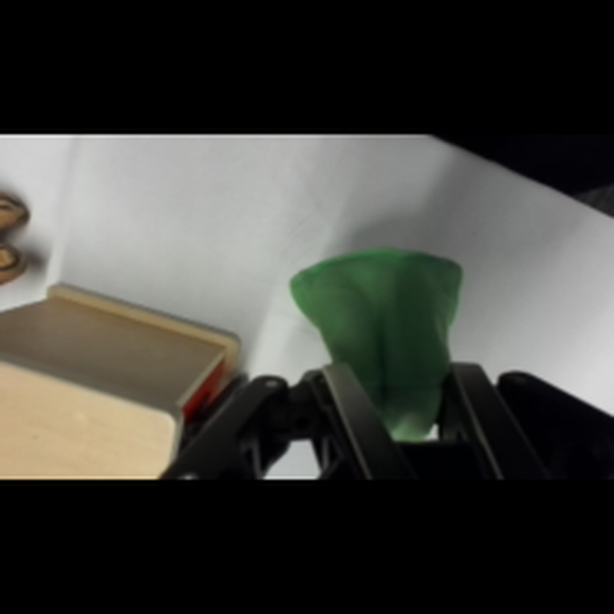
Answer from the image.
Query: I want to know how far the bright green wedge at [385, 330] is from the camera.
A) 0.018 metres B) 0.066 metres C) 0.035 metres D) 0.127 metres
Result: D)
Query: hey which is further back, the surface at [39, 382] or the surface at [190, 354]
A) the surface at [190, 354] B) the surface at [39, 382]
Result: A)
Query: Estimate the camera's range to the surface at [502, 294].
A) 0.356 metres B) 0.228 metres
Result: B)
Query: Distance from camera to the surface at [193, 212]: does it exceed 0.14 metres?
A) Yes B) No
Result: A)
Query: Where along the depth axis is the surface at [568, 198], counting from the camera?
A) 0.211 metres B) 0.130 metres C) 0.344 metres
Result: A)
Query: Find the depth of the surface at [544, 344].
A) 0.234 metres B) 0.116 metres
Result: A)
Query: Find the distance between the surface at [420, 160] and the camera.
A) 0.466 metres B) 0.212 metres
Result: B)
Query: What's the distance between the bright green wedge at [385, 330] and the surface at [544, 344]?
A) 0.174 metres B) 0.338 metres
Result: A)
